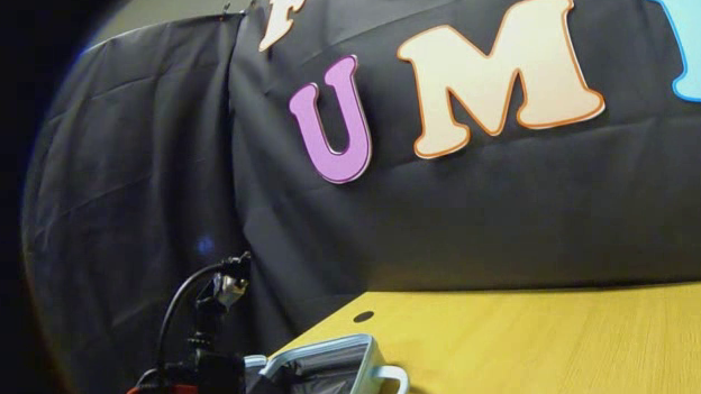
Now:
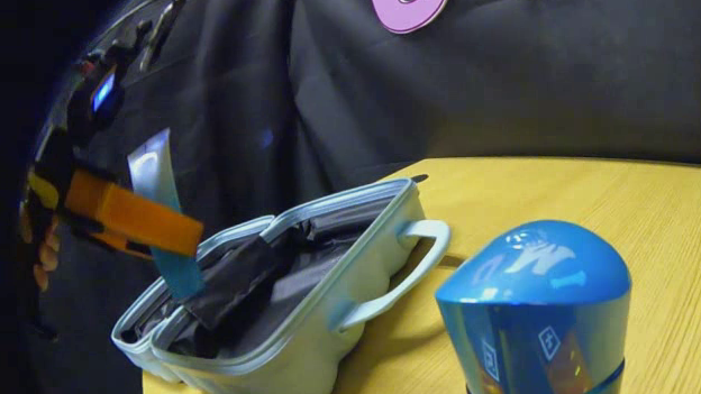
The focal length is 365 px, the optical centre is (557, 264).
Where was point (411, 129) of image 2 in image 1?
[351, 268]
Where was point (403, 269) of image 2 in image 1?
out of view
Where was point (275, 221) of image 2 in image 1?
[269, 362]
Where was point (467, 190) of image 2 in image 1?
[407, 329]
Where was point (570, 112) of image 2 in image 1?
[476, 257]
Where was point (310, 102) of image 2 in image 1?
[258, 233]
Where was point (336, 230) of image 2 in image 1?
[318, 368]
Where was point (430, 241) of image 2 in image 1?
[396, 382]
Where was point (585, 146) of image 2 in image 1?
[492, 281]
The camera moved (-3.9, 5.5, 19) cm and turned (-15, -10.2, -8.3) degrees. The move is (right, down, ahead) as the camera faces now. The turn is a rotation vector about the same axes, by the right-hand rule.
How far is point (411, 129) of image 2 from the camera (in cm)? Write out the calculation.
Match in image 1: (351, 268)
Lens distortion: too large to triangulate
Depth by eye ≈ 74.4 cm
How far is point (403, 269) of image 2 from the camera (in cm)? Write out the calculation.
Match in image 1: out of view, so can't triangulate
Depth by eye ≈ 36.2 cm
